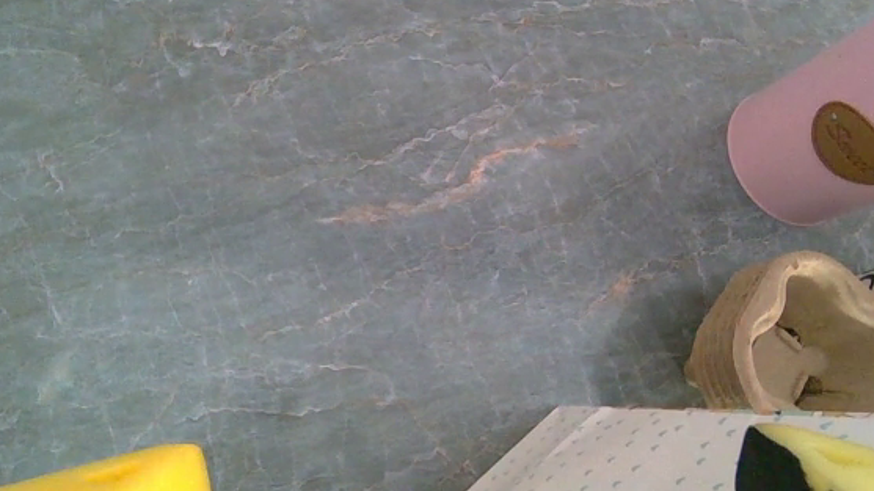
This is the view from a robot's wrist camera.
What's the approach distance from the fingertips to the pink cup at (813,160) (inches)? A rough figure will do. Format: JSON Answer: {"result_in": 11}
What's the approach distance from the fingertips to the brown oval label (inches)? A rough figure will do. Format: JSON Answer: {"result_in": 11}
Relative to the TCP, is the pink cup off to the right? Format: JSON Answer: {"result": true}
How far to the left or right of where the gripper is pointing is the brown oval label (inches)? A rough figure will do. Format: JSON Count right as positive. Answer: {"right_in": 9}
